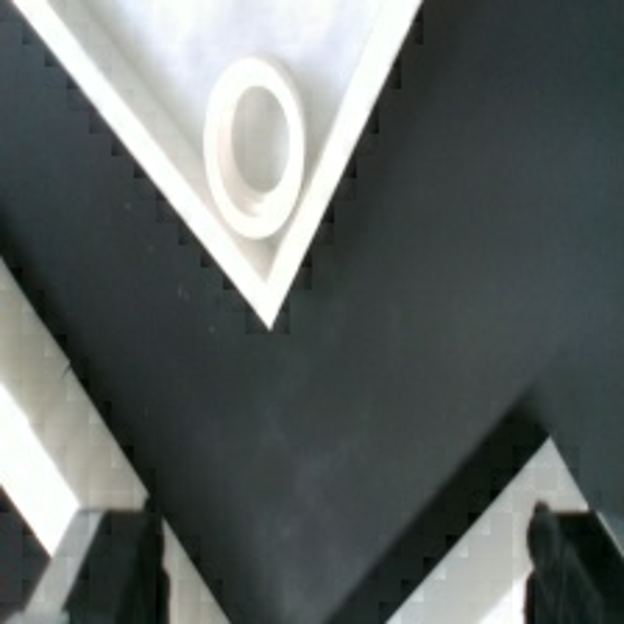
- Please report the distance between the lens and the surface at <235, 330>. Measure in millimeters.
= 187
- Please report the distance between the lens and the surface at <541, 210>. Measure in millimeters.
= 176
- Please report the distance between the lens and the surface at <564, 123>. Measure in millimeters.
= 170
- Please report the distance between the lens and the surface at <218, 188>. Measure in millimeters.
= 146
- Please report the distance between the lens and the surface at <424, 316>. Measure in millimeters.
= 185
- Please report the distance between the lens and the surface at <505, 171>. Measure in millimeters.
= 174
